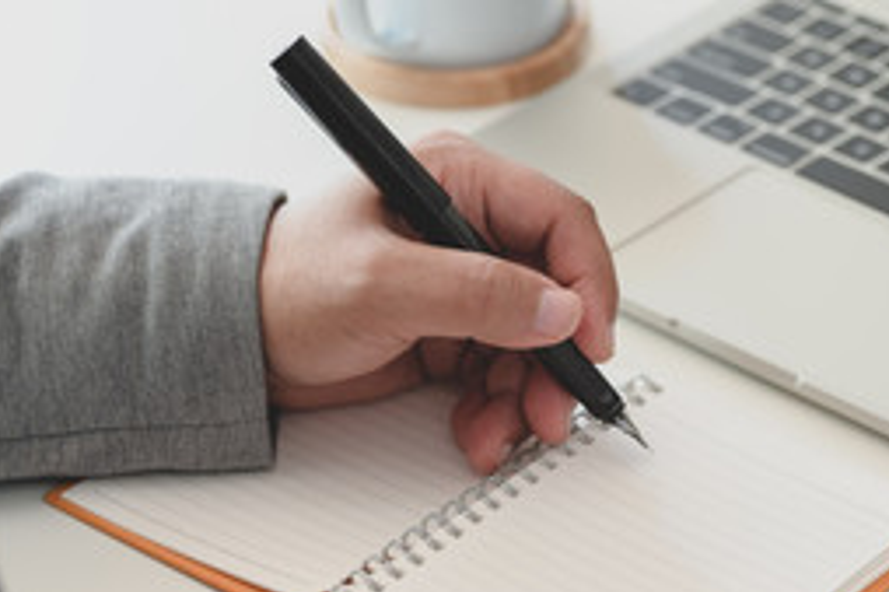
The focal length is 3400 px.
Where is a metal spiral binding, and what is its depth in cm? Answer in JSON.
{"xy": [481, 502], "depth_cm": 99.2}
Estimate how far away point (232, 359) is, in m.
1.00
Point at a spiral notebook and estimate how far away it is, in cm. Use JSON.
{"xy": [547, 555], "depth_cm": 97.4}
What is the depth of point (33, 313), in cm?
100.8
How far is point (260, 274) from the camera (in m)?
1.01
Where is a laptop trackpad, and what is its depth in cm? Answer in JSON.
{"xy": [831, 296], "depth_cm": 107.4}
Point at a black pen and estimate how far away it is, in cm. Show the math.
Pixel: (425, 204)
Opposite edges: (285, 50), (642, 443)
Apparent size = sqrt((642 - 285)**2 + (443 - 50)**2) = 531 px
Real size ~ 15.5 cm
Depth = focal length * real size / apparent size = 3400 * 15.5 / 531 = 99.2 cm
